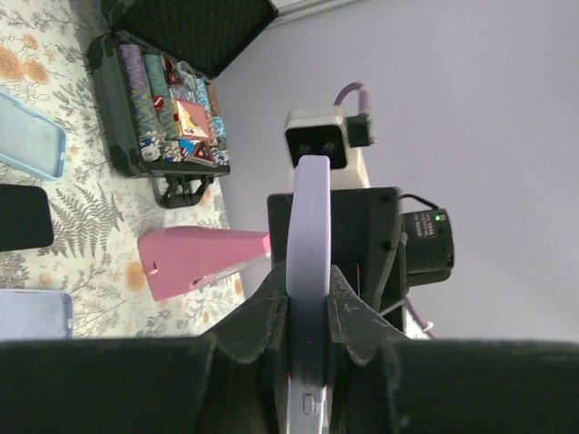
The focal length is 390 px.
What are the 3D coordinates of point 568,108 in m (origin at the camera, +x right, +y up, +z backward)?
(0.570, 0.221, -0.753)

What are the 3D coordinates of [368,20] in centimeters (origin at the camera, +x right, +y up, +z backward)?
(17.6, 43.6, -85.1)

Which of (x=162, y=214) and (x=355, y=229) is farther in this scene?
(x=162, y=214)

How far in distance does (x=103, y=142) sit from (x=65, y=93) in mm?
81

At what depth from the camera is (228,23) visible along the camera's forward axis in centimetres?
77.3

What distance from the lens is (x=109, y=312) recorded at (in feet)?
1.769

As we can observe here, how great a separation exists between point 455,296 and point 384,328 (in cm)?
85.9

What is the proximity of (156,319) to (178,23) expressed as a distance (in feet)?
1.632

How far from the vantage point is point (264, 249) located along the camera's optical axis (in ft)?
1.964

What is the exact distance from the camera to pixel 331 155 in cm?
27.6

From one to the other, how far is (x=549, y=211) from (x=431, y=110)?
1.072 ft

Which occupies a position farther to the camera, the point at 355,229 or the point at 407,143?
the point at 407,143

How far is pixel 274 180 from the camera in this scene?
947mm

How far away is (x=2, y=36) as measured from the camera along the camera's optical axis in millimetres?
469

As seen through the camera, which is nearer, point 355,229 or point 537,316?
point 355,229

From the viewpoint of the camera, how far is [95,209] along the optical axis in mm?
555

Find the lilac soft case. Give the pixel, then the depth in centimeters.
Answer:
(308, 227), 11.9 centimeters

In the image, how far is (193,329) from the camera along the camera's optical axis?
2.385 feet
